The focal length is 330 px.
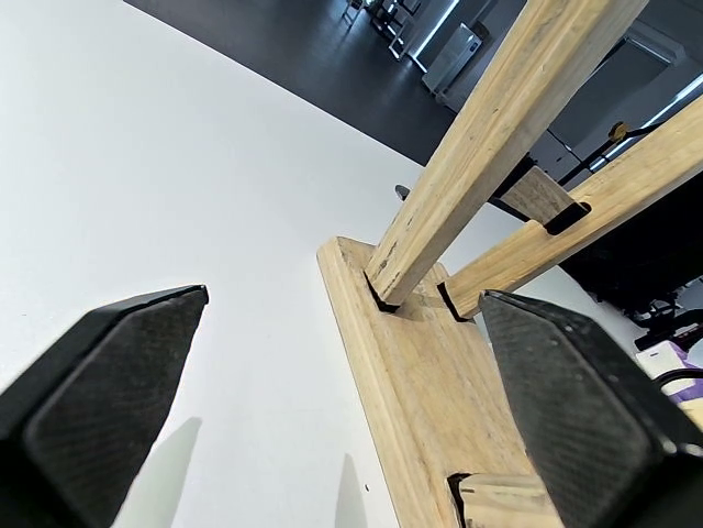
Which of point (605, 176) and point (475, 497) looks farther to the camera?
point (605, 176)

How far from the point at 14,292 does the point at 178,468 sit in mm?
100

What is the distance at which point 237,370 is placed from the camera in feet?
0.556

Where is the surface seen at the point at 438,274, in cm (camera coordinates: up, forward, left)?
(0.7, 32.3, -8.4)

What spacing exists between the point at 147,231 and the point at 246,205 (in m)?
0.080

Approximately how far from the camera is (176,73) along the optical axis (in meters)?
0.305

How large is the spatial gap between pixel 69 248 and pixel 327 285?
14.8cm

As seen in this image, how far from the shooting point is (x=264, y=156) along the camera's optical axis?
1.011ft

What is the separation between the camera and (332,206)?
1.072 ft

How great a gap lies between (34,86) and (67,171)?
0.077 meters

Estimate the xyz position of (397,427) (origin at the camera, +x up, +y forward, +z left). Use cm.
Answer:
(-8.1, 18.4, -2.4)

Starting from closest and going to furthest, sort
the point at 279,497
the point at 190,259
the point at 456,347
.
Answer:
the point at 279,497 → the point at 190,259 → the point at 456,347

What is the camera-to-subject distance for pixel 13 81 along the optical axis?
195mm

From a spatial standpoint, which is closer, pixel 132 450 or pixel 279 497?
pixel 132 450

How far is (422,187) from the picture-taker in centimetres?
20.1

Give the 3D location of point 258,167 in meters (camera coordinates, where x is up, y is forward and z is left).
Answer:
(0.100, 0.293, 0.083)

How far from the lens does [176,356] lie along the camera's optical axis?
84 mm

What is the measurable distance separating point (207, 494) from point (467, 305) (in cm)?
23.0

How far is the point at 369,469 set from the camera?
0.600 ft

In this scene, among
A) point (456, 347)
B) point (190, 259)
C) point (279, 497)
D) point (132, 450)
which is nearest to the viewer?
point (132, 450)

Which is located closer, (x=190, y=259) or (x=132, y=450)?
(x=132, y=450)

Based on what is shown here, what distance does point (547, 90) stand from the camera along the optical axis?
148 mm
